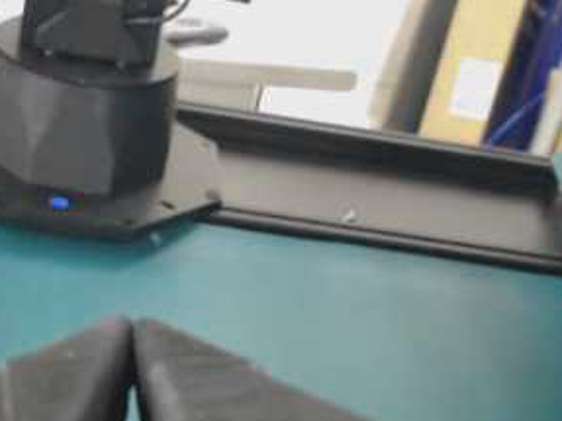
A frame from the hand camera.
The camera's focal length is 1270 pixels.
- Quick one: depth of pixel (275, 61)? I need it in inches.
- 59.4 inches
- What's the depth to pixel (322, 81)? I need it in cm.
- 153.1 centimeters
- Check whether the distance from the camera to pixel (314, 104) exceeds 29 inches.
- yes
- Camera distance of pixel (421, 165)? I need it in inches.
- 39.5 inches
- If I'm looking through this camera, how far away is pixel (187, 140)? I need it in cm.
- 90.2 centimeters
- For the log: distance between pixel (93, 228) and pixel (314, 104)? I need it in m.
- 1.009 meters
